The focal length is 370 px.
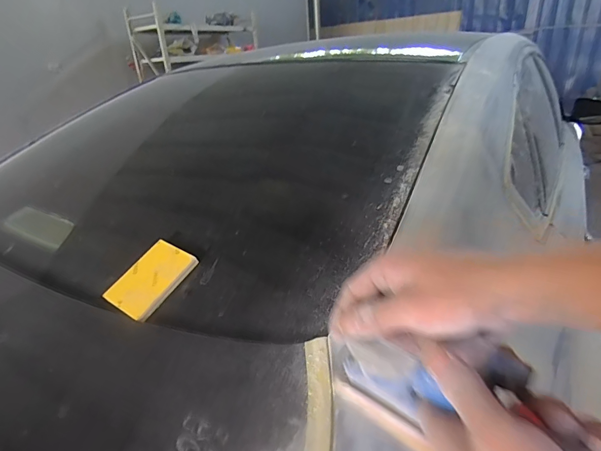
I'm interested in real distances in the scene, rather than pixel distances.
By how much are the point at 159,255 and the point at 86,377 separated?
17.8 centimetres

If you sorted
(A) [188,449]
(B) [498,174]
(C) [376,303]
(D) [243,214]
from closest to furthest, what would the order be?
(C) [376,303] → (A) [188,449] → (D) [243,214] → (B) [498,174]

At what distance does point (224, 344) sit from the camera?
0.38 meters

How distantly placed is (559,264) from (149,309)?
40.5 cm

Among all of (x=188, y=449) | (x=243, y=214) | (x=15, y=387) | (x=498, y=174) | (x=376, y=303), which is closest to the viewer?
(x=376, y=303)

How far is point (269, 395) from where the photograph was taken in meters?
0.33

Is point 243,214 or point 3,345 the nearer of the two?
point 3,345

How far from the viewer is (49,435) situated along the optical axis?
1.052 ft

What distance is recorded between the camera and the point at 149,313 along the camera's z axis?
0.43 meters

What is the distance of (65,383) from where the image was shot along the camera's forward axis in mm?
338

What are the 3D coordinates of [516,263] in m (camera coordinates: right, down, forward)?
(0.136, 0.024, 0.230)

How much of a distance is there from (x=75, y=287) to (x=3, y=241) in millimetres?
255

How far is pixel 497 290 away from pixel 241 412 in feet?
0.76

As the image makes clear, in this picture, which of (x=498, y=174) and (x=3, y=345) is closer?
(x=3, y=345)

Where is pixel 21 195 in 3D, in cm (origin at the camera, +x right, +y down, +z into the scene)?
(-55.9, -6.0, 73.2)

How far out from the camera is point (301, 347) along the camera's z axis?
37.0 centimetres

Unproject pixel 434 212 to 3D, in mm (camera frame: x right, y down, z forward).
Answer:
(179, -17, 490)

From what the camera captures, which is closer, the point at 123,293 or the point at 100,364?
the point at 100,364

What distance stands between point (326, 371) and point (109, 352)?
220 mm

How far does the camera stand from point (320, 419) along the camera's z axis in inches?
12.06

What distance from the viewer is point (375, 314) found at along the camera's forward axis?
0.25m

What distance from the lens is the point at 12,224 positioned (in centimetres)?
66.9

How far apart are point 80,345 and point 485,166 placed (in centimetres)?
60.6
